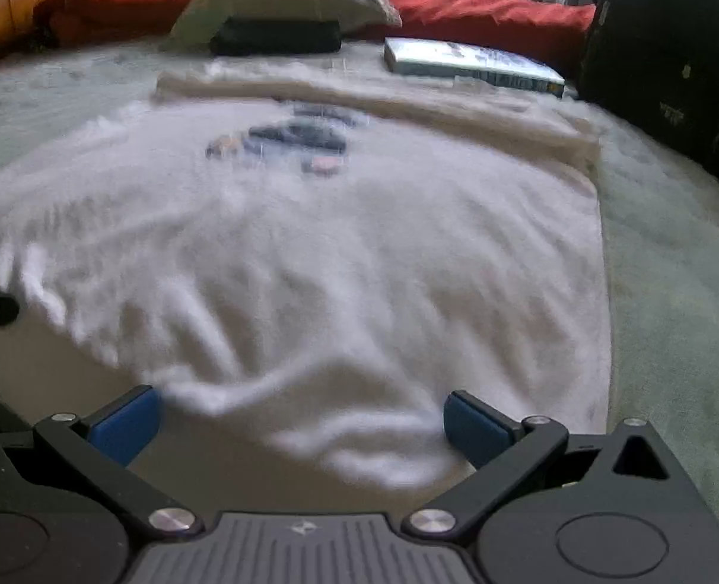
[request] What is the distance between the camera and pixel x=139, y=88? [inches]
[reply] That's 17.9 inches.
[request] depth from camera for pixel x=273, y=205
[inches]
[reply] About 9.3 inches.
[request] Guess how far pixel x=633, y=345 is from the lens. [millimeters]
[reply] About 187 millimeters.
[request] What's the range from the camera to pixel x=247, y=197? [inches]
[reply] I'd say 9.4 inches.
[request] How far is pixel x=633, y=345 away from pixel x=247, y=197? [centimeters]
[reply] roughly 22.0 centimeters
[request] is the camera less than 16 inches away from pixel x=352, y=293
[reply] yes
